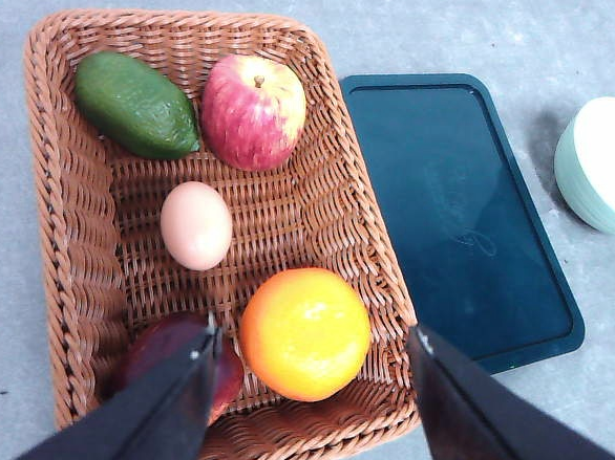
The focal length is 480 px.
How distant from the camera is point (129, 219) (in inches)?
12.63

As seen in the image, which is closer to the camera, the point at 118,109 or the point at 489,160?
the point at 118,109

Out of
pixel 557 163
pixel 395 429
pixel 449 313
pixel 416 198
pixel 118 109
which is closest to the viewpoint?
pixel 395 429

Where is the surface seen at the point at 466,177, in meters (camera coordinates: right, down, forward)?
(0.144, -0.047, 0.428)

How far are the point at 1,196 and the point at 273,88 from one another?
0.622 ft

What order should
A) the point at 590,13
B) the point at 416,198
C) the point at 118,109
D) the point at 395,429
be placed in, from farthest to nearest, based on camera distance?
the point at 590,13, the point at 416,198, the point at 118,109, the point at 395,429

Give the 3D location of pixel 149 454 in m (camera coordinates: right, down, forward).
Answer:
(-0.027, 0.038, 0.082)

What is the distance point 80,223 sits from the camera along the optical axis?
10.82 inches

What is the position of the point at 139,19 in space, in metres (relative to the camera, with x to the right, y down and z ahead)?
(-0.111, -0.139, 0.318)

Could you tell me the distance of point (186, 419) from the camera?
98mm

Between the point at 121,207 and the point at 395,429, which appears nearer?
the point at 395,429

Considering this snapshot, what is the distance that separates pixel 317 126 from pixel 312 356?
0.559 ft

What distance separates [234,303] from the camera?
321mm

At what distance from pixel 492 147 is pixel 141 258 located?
33.0 centimetres

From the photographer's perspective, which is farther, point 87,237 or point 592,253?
point 592,253

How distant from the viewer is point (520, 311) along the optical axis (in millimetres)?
391

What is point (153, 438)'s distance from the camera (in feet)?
0.273

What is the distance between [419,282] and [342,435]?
155 mm

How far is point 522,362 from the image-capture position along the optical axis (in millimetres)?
373

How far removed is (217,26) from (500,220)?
0.282 meters

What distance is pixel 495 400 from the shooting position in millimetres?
87

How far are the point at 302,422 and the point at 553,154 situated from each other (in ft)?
1.213

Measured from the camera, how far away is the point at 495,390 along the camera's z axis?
0.091 metres
